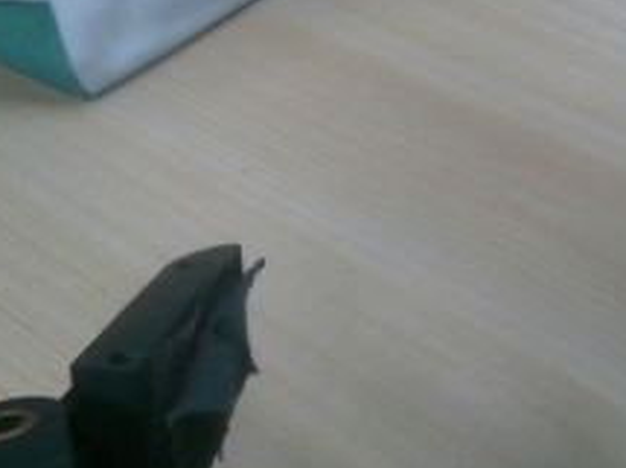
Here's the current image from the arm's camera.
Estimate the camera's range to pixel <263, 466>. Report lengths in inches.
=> 5.2 in
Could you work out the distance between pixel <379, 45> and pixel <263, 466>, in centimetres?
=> 12.0 cm
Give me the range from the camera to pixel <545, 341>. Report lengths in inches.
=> 5.4 in
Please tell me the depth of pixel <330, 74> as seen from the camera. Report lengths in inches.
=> 7.2 in
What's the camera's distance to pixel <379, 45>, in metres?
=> 0.185 m
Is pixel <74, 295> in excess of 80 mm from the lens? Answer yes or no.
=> yes
